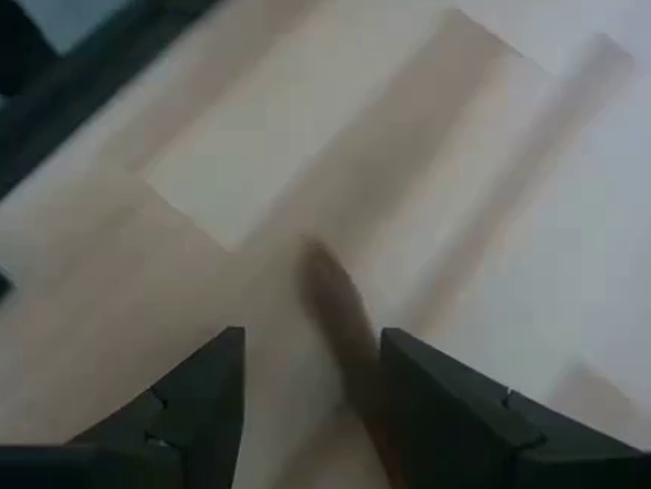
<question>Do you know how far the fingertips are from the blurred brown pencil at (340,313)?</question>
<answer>19 mm</answer>
